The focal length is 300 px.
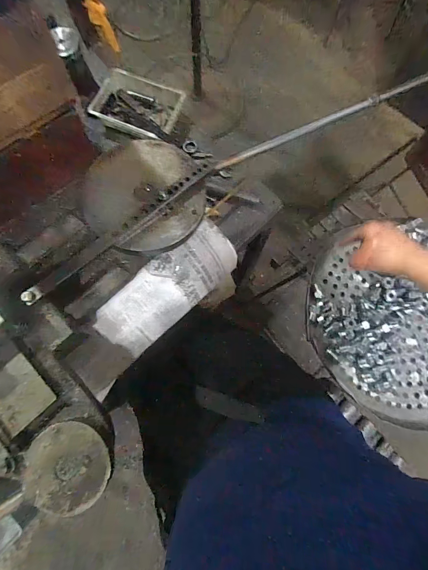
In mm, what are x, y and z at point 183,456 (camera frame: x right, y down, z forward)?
(-55, 306, 540)

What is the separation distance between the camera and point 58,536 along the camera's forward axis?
1.120 metres

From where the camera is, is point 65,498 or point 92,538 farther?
point 92,538

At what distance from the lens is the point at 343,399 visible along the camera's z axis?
648 mm

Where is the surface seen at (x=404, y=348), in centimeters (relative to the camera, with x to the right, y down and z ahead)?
(36.7, 12.2, 58.4)

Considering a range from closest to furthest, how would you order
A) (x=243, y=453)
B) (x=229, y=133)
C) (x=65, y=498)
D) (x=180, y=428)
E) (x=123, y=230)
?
(x=65, y=498), (x=123, y=230), (x=243, y=453), (x=180, y=428), (x=229, y=133)

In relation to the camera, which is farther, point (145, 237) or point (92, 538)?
point (92, 538)

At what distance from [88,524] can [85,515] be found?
3.6 cm

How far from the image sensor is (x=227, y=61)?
1422 millimetres

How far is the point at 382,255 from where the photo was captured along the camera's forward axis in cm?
42.3

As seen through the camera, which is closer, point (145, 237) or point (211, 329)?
point (145, 237)

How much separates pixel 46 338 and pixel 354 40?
1.721 m

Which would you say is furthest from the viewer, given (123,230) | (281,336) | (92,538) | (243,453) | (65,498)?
(92,538)

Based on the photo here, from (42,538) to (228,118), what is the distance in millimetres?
1980

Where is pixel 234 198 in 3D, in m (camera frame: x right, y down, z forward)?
(0.041, -0.176, 0.615)

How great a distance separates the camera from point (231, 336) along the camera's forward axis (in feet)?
2.169

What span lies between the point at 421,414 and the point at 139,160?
0.670 meters

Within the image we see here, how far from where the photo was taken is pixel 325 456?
0.471 m

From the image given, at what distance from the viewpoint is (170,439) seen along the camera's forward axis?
1.895ft

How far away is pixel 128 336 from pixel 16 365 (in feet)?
0.617

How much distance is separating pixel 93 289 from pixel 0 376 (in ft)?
0.520

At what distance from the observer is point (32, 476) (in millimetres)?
355

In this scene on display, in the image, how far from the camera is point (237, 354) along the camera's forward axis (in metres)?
0.633
